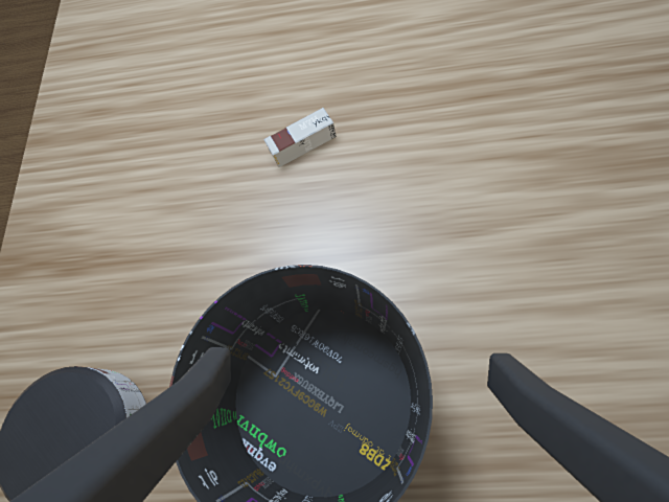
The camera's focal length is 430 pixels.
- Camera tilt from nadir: 22 degrees
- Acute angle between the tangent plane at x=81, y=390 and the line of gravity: 90 degrees
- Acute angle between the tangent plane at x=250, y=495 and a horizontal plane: 85 degrees
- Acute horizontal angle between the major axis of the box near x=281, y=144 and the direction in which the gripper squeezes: 29 degrees
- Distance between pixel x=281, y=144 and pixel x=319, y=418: 19.8 cm
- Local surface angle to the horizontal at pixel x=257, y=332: 82 degrees
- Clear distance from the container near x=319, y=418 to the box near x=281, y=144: 11.8 cm
